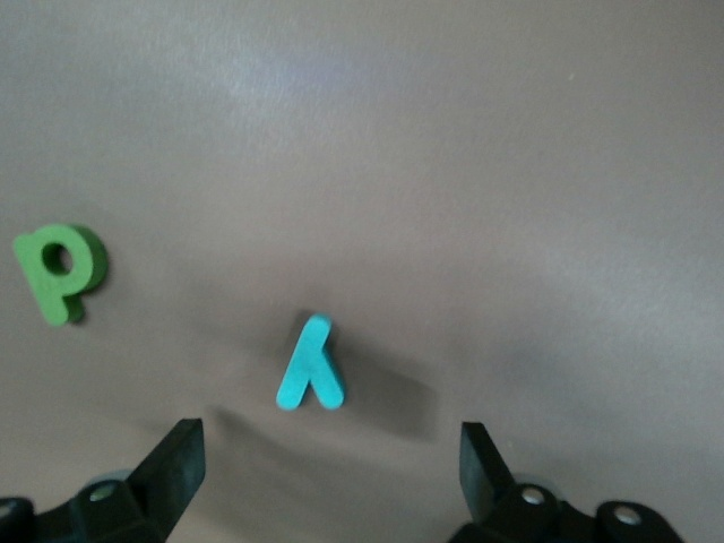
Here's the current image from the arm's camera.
From the lens, the point at (352, 197) is about 6 inches away.
Measured from the camera, the point at (525, 444) is 6 inches away.
The camera is separated from the point at (200, 365) by 6 inches.
From where the picture was taken, the point at (613, 32) is about 6 inches away.
The distance from the camera to the point at (183, 447) comes out to 5 inches.
The image puts the point at (514, 153) at a depth of 6 inches.
